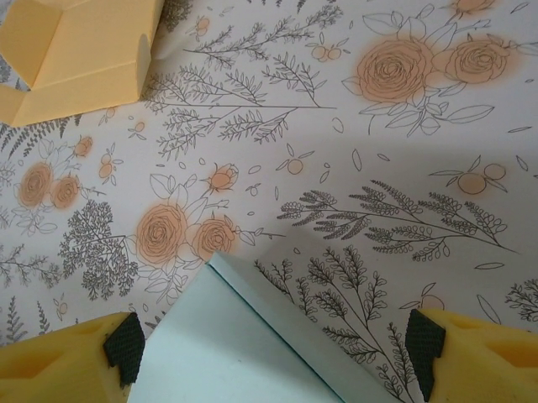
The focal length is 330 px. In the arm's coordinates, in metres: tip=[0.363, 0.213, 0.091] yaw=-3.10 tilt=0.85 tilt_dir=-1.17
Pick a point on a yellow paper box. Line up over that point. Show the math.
Yellow paper box: at (79, 52)
Where the gripper would land: (332, 322)
Offset right in the picture: about -0.210 m
Offset up in the picture: about 0.233 m
Picture right, in the arm's axes = (cos(yaw), sin(yaw)) = (cos(-3.10), sin(-3.10)) = (-0.999, -0.042)
Picture up, in the arm's axes = (-sin(yaw), cos(yaw)) = (0.042, -0.999)
Move = offset right * picture right + offset up * picture up = -0.210 * (-0.999, -0.042) + 0.233 * (0.042, -0.999) = (0.220, -0.224) m
Target = tip + move = (0.363, 0.213) + (0.220, -0.224) = (0.583, -0.011) m
Length of the move = sqrt(0.220^2 + (-0.224)^2) = 0.314 m
Lined up to begin with (within 0.02 m)? 0.314 >= 0.02, so no
